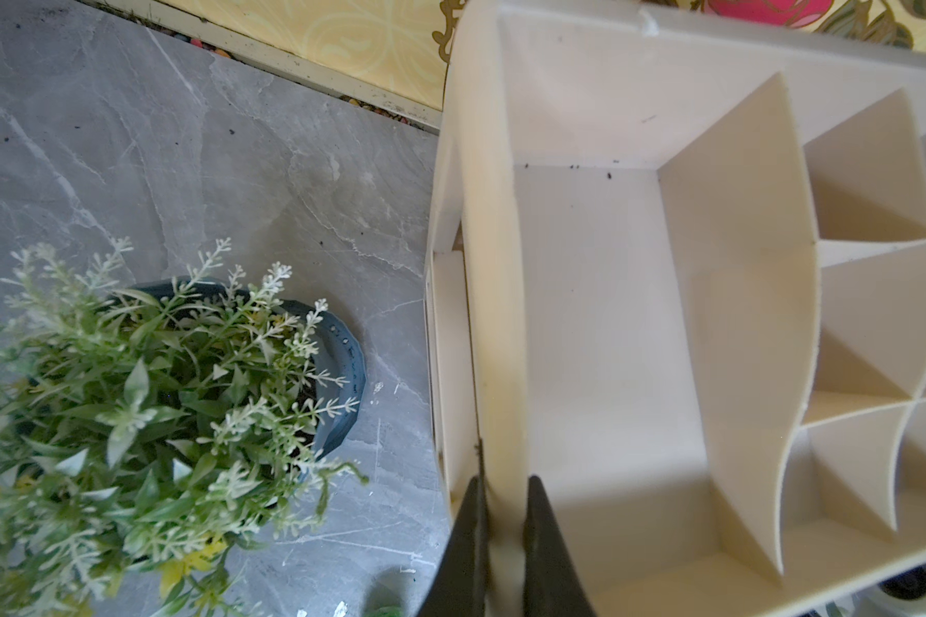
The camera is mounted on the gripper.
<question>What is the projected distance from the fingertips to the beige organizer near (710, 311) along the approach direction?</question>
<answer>55 mm</answer>
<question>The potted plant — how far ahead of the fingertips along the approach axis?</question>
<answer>40 mm</answer>
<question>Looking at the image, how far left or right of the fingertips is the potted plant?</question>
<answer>left: 130 mm</answer>
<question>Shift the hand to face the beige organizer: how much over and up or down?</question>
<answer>right: 82 mm, then up: 24 mm</answer>
